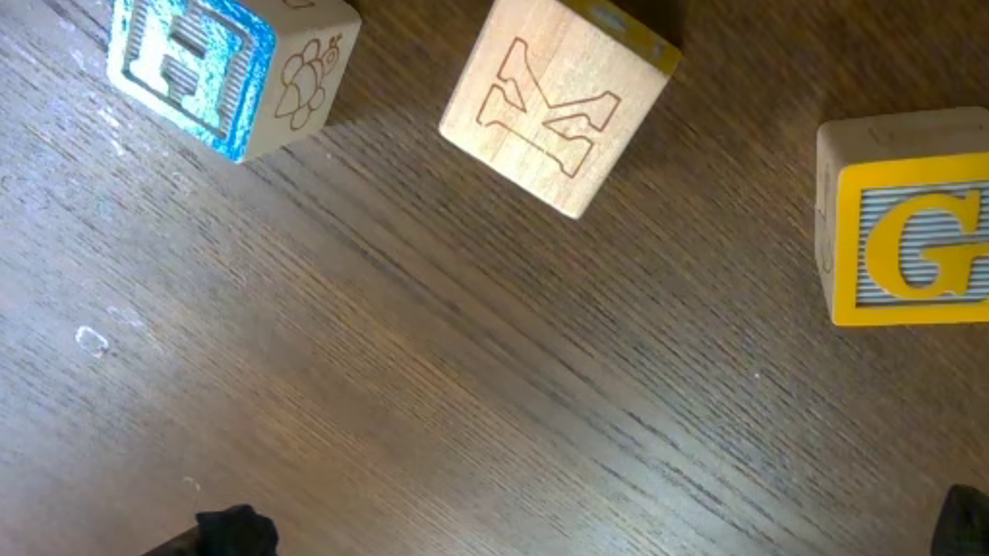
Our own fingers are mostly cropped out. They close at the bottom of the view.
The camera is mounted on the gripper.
1. How much should the claw move across and up or down to aim at the cube at 929,177?
2.2 in right, 1.9 in up.
2. Project the fingertip-to-block at 569,68 vector onto the approach axis: how long is it?
1.6 in.
3. Tool frame: the block at 569,68's up/down offset from the tool axis?
2.5 in up.
